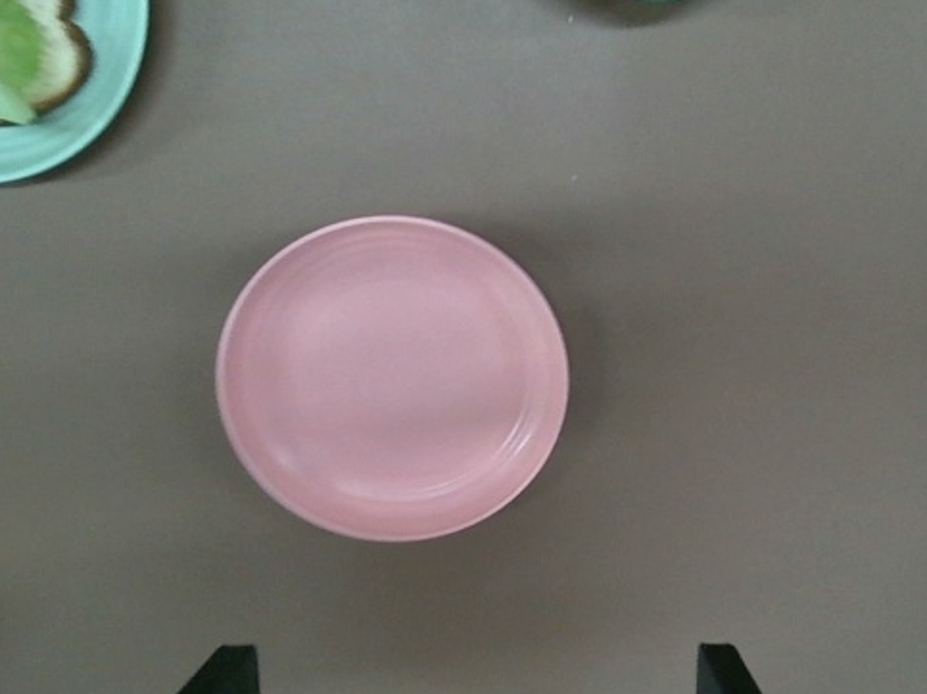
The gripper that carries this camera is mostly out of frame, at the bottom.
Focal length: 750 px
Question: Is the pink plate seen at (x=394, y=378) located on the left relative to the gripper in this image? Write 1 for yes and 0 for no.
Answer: 1

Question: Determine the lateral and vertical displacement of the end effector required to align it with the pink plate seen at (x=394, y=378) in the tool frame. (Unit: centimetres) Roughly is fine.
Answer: 7 centimetres to the left; 4 centimetres up.

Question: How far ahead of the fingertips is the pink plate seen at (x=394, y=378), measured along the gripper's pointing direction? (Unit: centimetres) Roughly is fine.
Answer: Approximately 29 centimetres.

